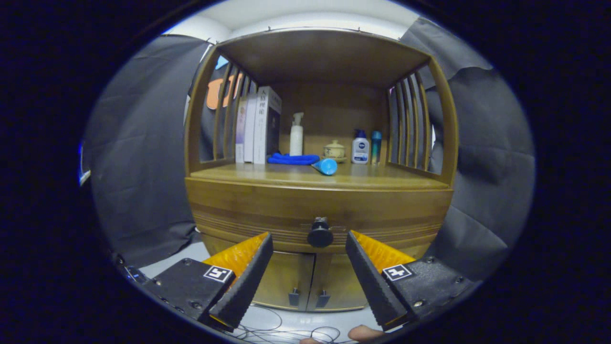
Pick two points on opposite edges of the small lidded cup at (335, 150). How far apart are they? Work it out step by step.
True size ≈ 8.0 cm
Edge pixels: (323, 146), (346, 155)
Size in the image = sqrt((346 - 323)^2 + (155 - 146)^2) = 25 px
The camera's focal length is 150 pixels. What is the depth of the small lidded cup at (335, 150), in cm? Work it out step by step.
Distance from the camera = focal length * true size / size in the image = 150 * 8.0 / 25 = 48.0 cm
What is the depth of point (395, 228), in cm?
23.0
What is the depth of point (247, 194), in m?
0.230
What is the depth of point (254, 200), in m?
0.231
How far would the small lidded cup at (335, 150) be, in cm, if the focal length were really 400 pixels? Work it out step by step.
Distance from the camera = focal length * true size / size in the image = 400 * 8.0 / 25 = 128.0 cm
